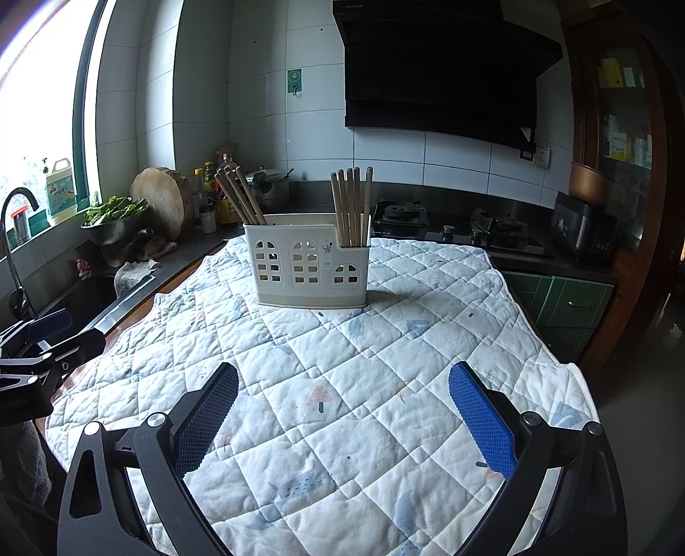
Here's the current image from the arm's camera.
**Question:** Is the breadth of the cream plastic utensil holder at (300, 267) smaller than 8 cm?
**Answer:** No

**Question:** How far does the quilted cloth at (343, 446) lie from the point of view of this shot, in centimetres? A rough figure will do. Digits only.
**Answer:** 23

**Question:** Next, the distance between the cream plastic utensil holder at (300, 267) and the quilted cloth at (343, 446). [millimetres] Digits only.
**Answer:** 264

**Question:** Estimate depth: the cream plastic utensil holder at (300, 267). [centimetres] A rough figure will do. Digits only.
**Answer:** 40

